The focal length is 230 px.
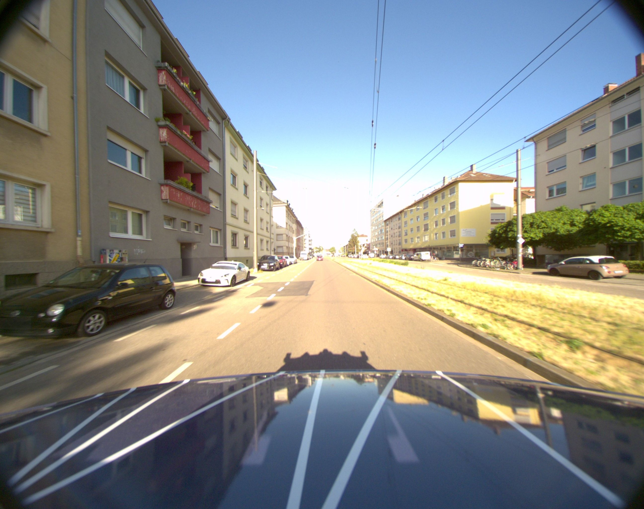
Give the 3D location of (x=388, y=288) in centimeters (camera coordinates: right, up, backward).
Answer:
(274, -129, -941)

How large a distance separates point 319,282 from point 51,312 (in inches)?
413

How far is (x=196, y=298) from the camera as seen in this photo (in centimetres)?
957

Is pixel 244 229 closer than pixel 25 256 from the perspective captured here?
No

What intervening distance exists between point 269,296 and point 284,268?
1843 centimetres

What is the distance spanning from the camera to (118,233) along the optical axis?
10.4 metres

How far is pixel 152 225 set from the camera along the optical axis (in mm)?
11858

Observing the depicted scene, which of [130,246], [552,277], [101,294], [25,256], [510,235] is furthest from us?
[510,235]

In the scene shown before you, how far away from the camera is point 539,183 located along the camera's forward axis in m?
27.0

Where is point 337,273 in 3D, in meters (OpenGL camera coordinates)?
(1.12, -1.33, -18.24)

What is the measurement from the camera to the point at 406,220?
7032cm

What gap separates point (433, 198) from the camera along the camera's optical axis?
52.8 metres

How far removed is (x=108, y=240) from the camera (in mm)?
9397

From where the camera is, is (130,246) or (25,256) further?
(130,246)

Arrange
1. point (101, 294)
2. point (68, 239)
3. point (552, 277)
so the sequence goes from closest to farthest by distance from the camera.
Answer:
1. point (101, 294)
2. point (68, 239)
3. point (552, 277)

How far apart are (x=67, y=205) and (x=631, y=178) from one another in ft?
122

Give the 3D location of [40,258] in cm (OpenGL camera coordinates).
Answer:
(-905, -4, -725)

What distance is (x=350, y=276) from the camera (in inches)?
628

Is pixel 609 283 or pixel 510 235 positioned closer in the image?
pixel 609 283

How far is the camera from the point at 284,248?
186ft

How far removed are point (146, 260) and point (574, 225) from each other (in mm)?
34234

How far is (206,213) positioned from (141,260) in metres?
6.36

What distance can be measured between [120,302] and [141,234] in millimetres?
7931
